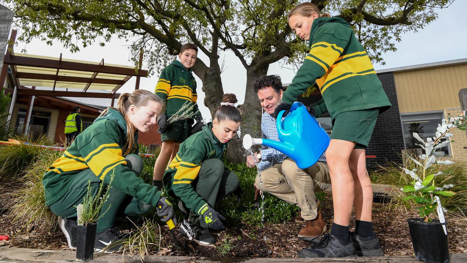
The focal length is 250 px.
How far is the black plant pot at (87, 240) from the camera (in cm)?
134.7
